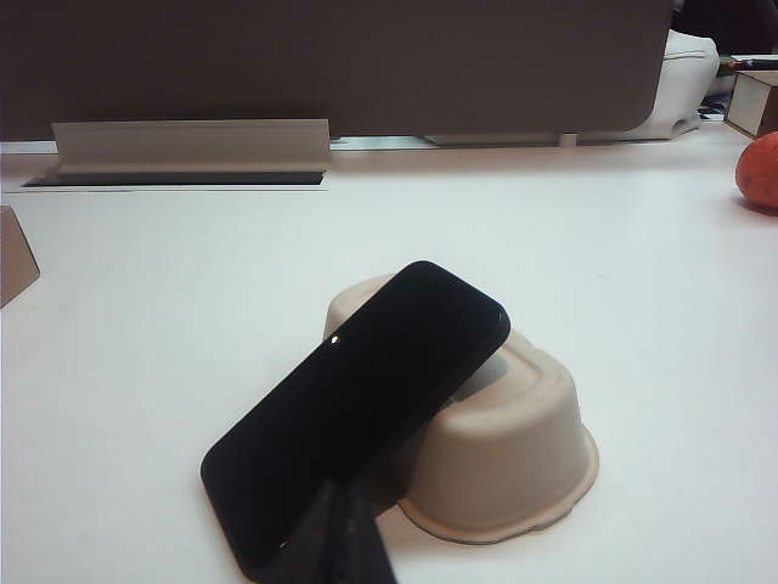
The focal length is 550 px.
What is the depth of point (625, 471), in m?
0.289
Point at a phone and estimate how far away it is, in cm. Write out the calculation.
Location: (384, 371)
Endpoints: (221, 523), (474, 288)
Size in the image = √((474 − 221)² + (523 − 288)²) = 345 px
Physical size ≈ 15.8 cm
Depth = focal length × physical size / size in the image = 550 × 15.8 / 345 = 25.2 cm
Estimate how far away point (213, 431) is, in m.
0.321
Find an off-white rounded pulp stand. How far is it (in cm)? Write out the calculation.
Location: (501, 465)
Endpoints: (434, 533), (574, 385)
Size in the image = √((574 − 434)² + (533 − 385)²) = 204 px
Physical size ≈ 9.7 cm
Depth = focal length × physical size / size in the image = 550 × 9.7 / 204 = 26.2 cm
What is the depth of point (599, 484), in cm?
28.1
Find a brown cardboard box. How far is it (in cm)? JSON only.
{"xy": [20, 268], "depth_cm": 46.7}
